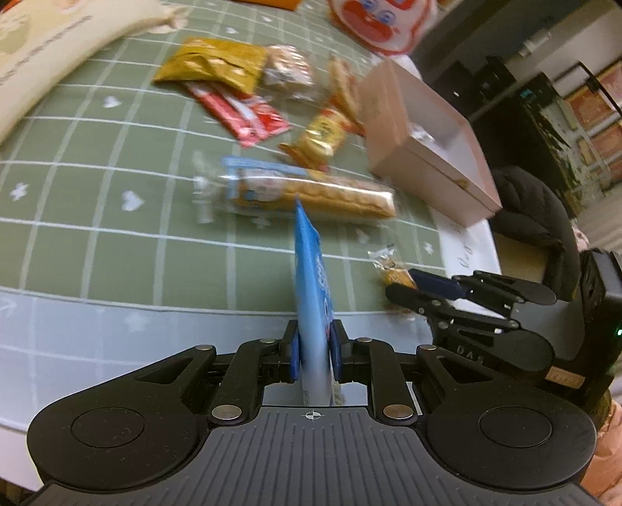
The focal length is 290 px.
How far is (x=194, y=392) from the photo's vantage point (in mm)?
70

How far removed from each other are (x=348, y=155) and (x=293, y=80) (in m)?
0.104

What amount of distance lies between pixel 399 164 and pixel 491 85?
2293 millimetres

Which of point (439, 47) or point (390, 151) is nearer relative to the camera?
point (390, 151)

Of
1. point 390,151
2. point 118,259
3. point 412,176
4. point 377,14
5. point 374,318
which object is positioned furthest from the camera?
point 377,14

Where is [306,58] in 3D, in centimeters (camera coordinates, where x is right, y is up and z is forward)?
(-0.6, 24.1, 29.4)

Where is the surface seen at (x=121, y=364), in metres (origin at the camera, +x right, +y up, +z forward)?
(-0.115, -0.064, 0.140)

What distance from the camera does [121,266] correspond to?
0.522 ft

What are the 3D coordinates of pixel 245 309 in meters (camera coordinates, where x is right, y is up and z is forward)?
(-0.045, -0.035, 0.194)

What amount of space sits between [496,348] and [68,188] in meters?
0.309

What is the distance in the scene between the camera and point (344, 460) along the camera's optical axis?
1.84 inches

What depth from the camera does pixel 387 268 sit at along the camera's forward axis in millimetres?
269

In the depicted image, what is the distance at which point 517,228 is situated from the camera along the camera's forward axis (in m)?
0.605

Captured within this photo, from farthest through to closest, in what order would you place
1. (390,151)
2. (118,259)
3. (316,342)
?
(390,151), (118,259), (316,342)

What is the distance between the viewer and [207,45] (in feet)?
0.730

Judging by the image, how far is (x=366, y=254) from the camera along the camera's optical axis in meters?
0.267

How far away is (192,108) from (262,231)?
13.7cm

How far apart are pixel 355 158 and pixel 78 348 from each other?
312mm

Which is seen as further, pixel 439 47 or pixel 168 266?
pixel 439 47

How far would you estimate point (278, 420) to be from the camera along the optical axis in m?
0.058

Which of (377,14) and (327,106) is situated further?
(377,14)

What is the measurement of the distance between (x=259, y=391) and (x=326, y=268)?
172mm

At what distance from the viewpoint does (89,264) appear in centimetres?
14.7
